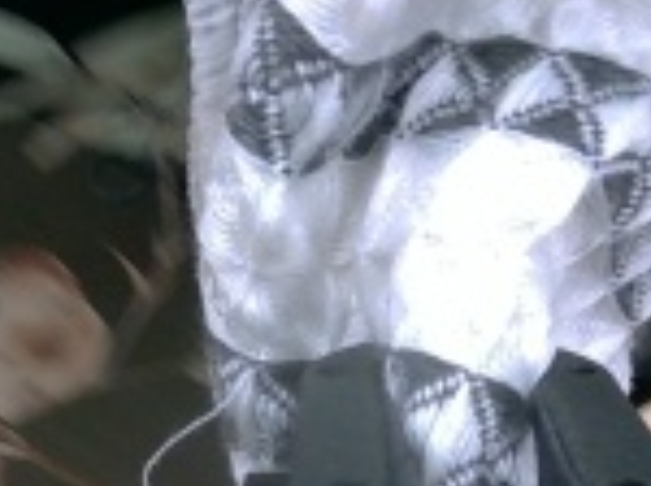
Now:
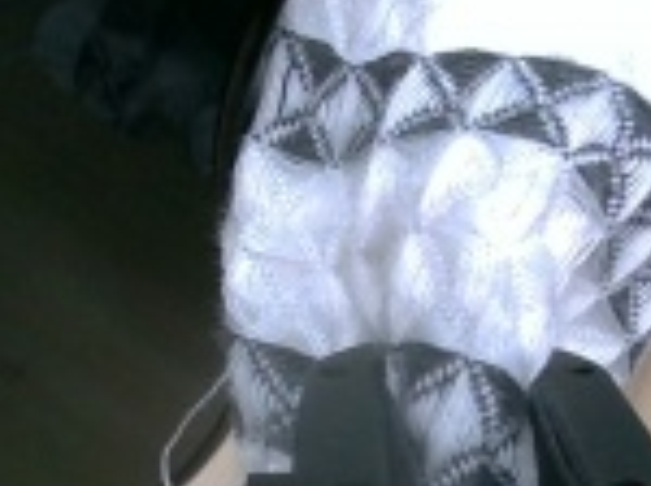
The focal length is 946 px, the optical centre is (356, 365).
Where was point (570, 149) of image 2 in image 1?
moved
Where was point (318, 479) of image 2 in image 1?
on the gripper
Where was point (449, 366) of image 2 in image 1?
moved
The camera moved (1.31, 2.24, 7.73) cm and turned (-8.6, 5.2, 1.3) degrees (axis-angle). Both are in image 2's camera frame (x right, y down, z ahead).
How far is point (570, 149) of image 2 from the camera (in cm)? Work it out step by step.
Same point in image 1: it moved, so can't triangulate
Depth ≈ 9.3 cm
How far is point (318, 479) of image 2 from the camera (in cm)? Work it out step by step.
Same point in image 1: it moves with the camera, so can't triangulate
Depth ≈ 7.7 cm
